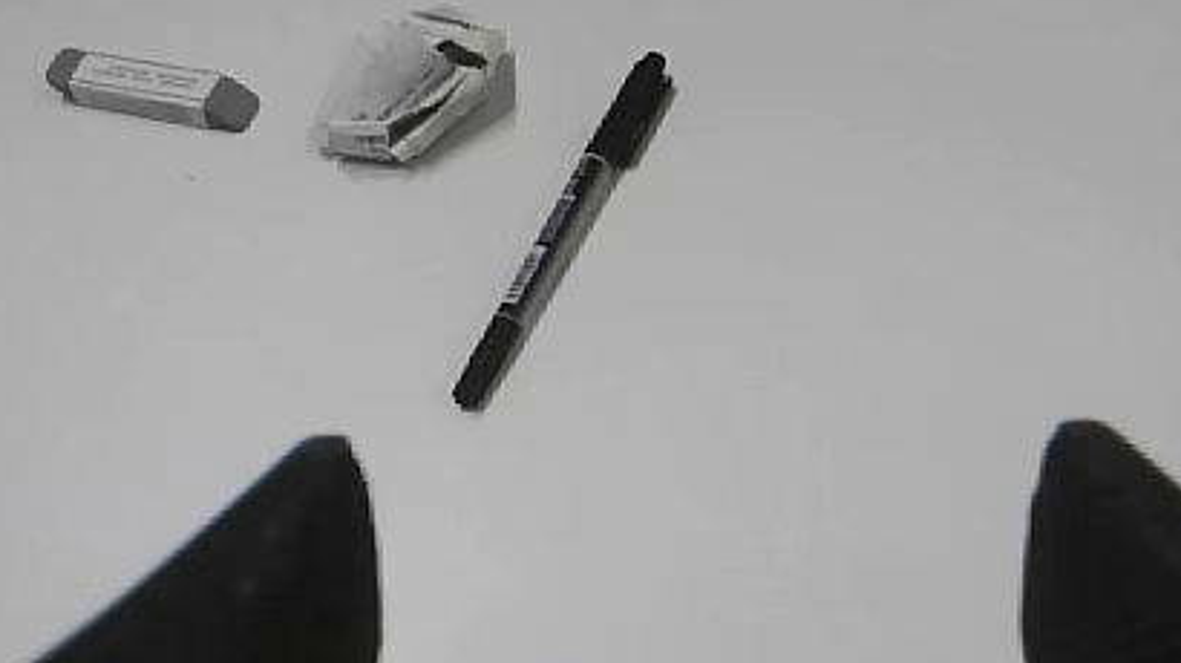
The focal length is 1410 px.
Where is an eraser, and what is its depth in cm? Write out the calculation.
Location: (211, 99)
Edge pixels: (47, 69), (257, 109)
Apparent span = sqrt((257 - 47)^2 + (109 - 69)^2) = 214 px
Physical span: about 6.7 cm
Distance = focal length * physical span / apparent span = 1410 * 6.7 / 214 = 44.1 cm
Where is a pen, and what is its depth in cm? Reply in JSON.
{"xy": [614, 148], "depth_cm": 43.9}
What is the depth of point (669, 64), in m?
0.473
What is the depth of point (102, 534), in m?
0.369
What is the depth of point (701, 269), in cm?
42.2
